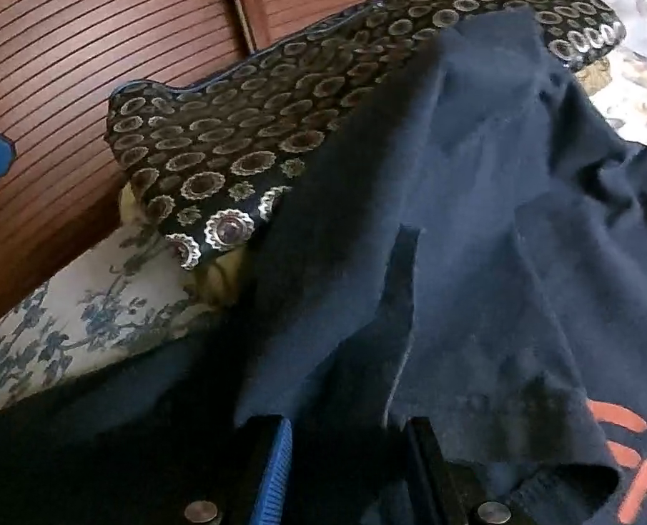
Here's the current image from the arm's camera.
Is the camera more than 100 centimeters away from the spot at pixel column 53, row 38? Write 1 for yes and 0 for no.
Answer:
0
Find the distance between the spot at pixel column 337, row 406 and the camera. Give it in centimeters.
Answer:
Around 11.5 centimeters.
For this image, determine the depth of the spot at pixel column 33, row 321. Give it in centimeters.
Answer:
Around 22.5 centimeters.
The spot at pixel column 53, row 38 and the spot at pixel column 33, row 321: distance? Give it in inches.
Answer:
Around 21.5 inches.
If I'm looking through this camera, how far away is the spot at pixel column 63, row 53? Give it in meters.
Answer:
Around 0.551 meters.
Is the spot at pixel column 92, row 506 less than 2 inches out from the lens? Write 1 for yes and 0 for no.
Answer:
0
